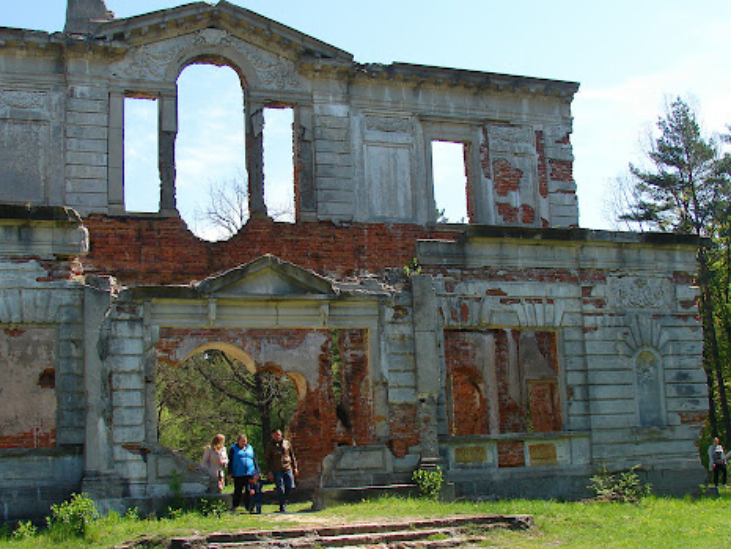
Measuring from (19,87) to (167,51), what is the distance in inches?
129

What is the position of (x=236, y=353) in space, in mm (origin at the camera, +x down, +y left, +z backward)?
(1671, 2736, -21775)

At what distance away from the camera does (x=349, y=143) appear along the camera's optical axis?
24135 millimetres

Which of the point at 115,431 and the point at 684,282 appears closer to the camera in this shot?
the point at 115,431

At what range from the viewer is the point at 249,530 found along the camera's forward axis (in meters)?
12.8

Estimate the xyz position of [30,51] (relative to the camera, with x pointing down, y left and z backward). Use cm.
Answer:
(-483, 725, -2248)

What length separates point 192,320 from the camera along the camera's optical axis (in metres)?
16.8

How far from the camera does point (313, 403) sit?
944 inches

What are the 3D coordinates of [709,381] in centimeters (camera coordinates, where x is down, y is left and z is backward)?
(407, -1313, -3870)

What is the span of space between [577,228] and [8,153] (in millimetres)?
12027

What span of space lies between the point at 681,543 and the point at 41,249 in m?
10.6

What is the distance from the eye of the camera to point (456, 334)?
26518 mm

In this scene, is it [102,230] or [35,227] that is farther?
[102,230]

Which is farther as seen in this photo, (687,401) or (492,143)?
(492,143)

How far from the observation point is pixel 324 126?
945 inches

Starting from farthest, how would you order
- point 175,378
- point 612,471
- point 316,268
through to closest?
point 175,378
point 316,268
point 612,471

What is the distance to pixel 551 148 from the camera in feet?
85.9

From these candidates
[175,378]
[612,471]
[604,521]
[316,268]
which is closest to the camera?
[604,521]

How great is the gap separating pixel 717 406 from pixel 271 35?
2327cm

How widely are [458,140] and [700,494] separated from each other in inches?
405

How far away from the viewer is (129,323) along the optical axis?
16395 mm

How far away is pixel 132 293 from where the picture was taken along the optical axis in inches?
647

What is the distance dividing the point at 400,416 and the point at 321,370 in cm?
678
